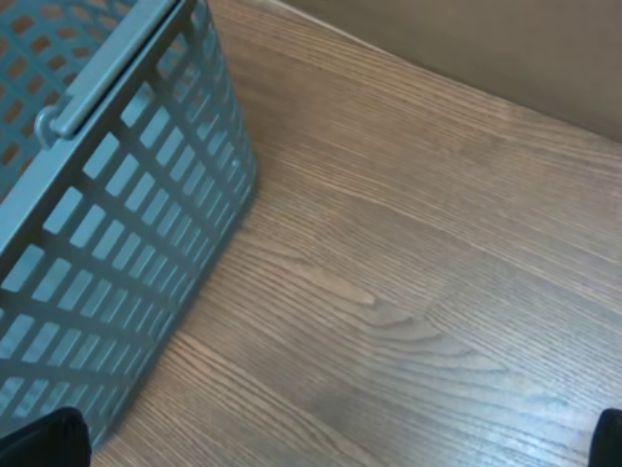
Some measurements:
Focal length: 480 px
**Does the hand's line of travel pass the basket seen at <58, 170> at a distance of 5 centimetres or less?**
no

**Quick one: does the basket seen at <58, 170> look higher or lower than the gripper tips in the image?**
higher

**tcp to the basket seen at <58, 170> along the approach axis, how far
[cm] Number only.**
14.5

